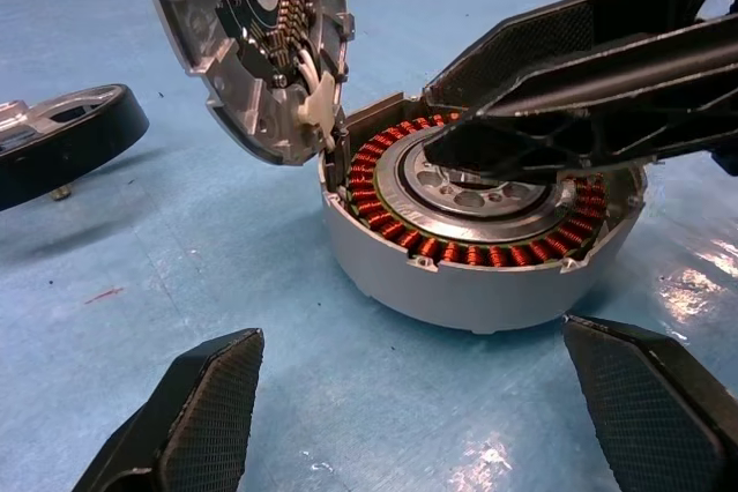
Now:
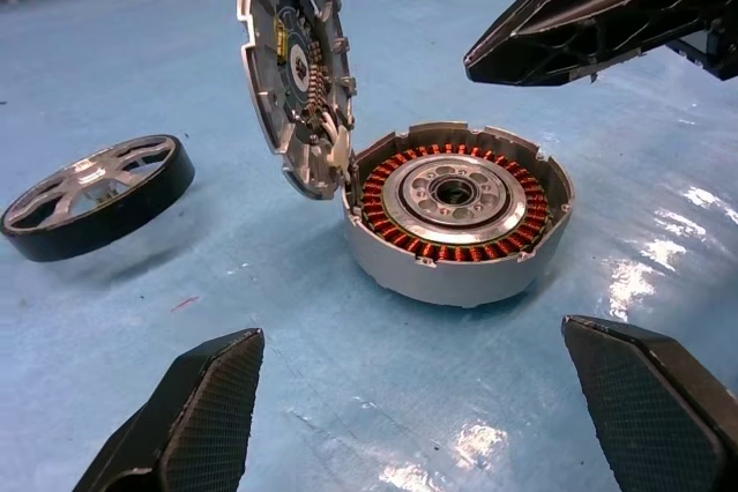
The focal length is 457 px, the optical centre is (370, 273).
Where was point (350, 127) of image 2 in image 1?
[341, 79]
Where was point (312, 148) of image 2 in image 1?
[273, 90]
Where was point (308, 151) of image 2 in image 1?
[262, 90]
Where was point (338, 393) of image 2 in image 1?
[282, 442]
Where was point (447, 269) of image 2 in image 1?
[453, 275]
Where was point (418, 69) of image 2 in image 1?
[446, 41]
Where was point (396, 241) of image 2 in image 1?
[386, 232]
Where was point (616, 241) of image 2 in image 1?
[693, 258]
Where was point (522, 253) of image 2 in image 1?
[568, 260]
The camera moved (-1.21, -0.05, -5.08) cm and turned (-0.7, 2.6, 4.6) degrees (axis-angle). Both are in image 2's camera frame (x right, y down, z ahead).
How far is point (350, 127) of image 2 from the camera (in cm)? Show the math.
Same point in image 1: (341, 79)
Lens distortion: small
With the camera's turn undone = (341, 79) rotated by (0.7, -2.6, -4.6) degrees = (304, 75)
Parallax in y = 75 - 127 = -52 px
Pixels from centre = 75 - 273 = -198 px
Depth = (focal length * move down - pixels from centre * move ahead) / parallax = (457 * (-0.05) - (-198) * (-5.08)) / (-52) = (-22.85 - 1005.84) / (-52) = -1028.69 / (-52) = 19.8 cm
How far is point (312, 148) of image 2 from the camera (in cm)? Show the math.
Same point in image 1: (273, 90)
Lens distortion: small
With the camera's turn undone = (273, 90) rotated by (0.7, -2.6, -4.6) degrees = (236, 91)
Parallax in x = 236 - 312 = -76 px
Pixels from centre = 236 - 370 = -134 px
Depth = (focal length * move right - pixels from centre * move ahead) / parallax = (457 * (-1.21) - (-134) * (-5.08)) / (-76) = (-552.97 - 680.72) / (-76) = -1233.69 / (-76) = 16.2 cm
